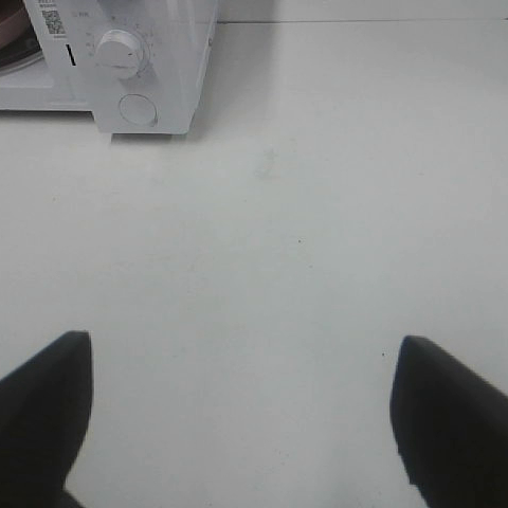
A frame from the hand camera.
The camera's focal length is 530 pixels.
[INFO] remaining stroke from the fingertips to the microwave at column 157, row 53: 14.8 in
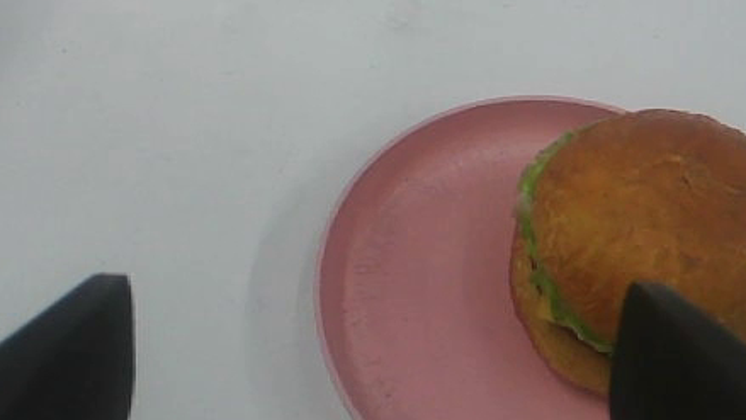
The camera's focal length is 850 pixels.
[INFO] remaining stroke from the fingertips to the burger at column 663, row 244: 5.5 in
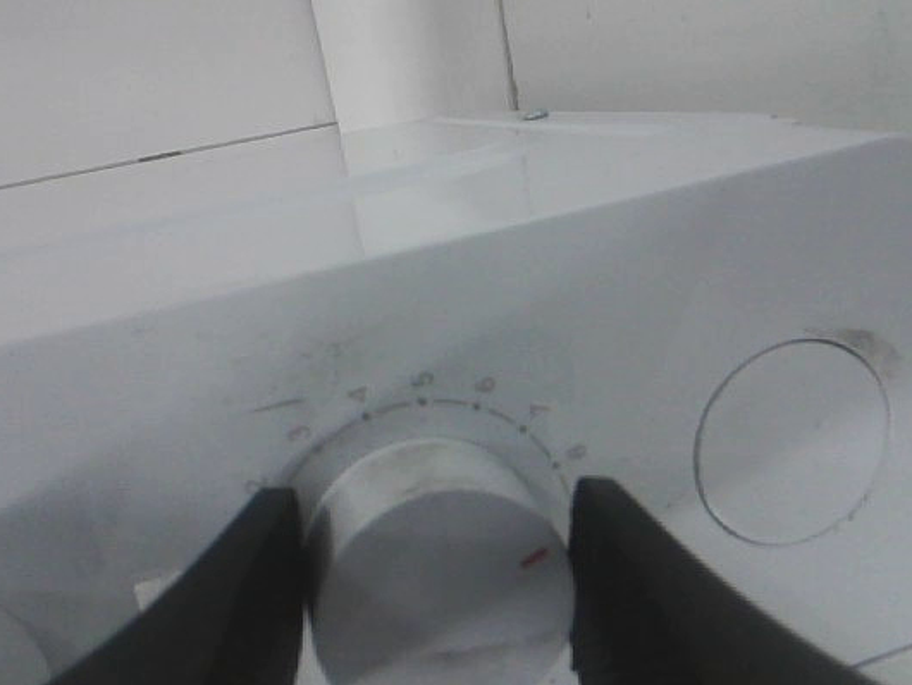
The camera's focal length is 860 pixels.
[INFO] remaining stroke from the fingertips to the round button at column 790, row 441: 0.8 in
